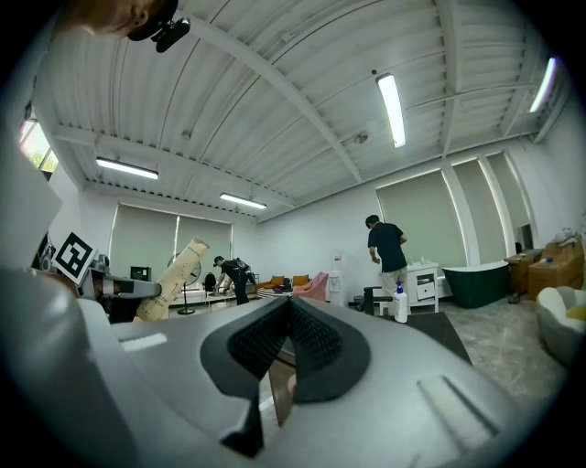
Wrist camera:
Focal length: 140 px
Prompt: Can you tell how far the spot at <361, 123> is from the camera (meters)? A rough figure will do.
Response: about 1.6 m

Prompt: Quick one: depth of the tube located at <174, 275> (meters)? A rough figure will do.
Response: about 0.2 m

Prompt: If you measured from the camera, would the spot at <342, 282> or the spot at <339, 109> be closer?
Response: the spot at <339, 109>

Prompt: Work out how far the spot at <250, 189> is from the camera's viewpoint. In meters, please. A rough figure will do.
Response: about 2.8 m

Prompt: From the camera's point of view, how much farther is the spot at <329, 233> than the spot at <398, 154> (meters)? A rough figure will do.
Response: about 1.2 m

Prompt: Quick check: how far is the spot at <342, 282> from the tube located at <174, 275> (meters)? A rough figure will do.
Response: about 2.8 m

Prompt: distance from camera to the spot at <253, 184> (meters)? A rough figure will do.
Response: about 2.9 m

